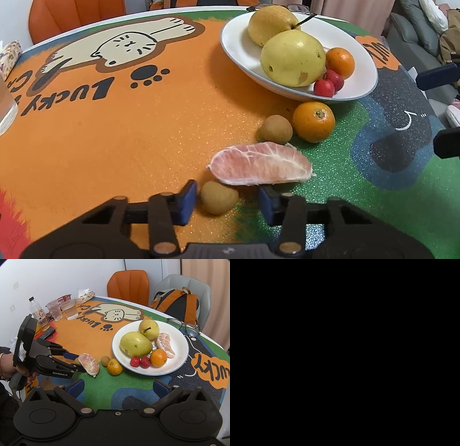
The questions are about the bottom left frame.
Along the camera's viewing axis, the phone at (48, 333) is 459 mm out.
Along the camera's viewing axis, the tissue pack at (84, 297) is 670 mm out.
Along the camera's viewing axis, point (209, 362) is 229 mm out.
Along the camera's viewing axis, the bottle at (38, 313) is 442 mm out.
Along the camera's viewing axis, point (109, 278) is 981 mm out.
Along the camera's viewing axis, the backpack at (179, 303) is 534 mm out.
